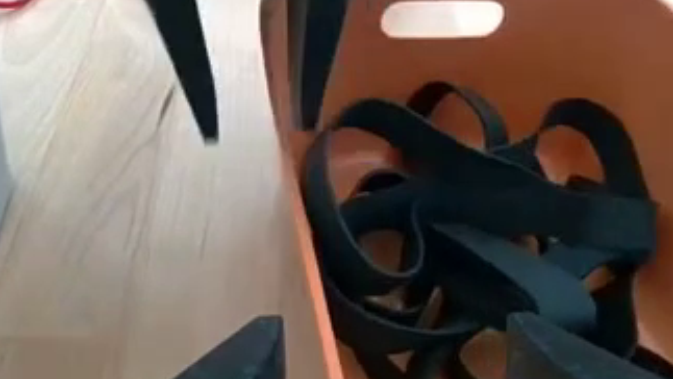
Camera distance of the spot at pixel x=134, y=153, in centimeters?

The camera sees the spot at pixel x=134, y=153 at a depth of 27cm.

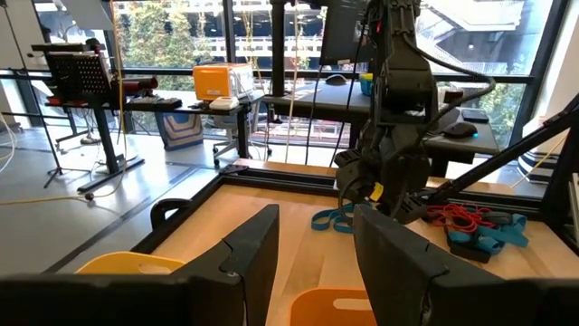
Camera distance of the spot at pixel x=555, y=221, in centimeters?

The camera sees the spot at pixel x=555, y=221 at a depth of 58cm.

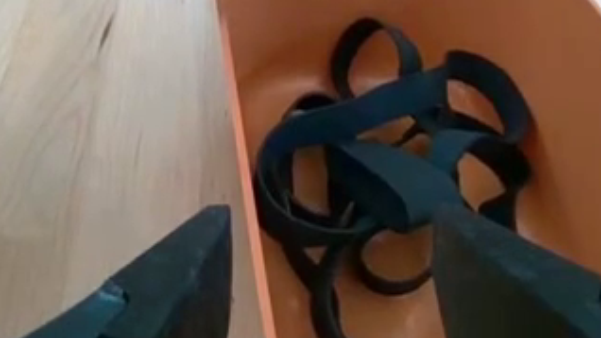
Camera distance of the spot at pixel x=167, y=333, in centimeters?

The camera sees the spot at pixel x=167, y=333 at a depth of 7cm.

